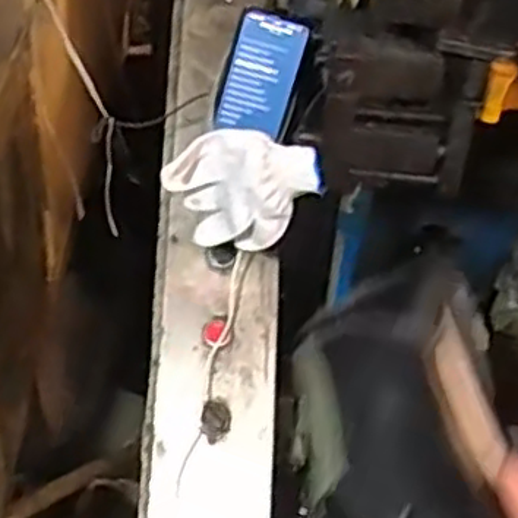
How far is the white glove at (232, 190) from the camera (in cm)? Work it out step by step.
Edge pixels: (161, 187), (323, 187)
True size ≈ 14.9 cm
Size in the image = 323 − 161 = 162 px
Focal length ≈ 870 px
Depth = focal length × true size ÷ size in the image = 870 × 14.9 ÷ 162 = 80.0 cm
